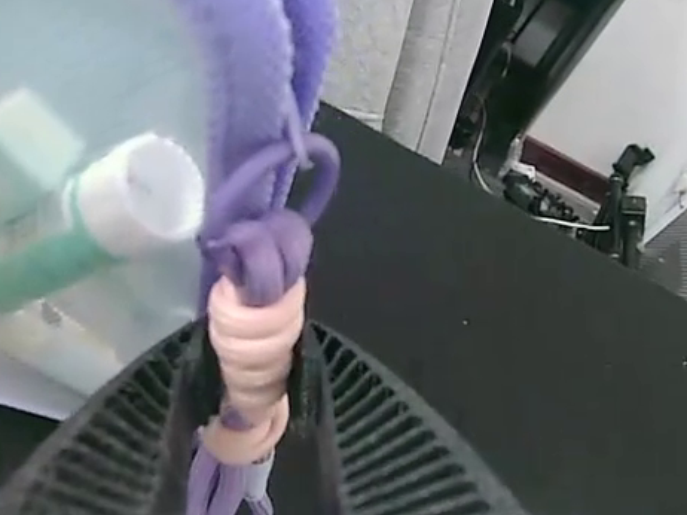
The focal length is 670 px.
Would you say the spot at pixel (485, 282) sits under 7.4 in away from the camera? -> no
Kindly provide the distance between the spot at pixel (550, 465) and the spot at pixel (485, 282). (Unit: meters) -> roughly 0.10 m
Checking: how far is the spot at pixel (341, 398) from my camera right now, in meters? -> 0.11 m, roughly.
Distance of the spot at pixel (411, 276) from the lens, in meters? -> Somewhere near 0.34 m.
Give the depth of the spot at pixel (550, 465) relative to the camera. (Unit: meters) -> I'd estimate 0.30 m.
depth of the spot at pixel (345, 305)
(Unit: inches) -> Maybe 12 in.
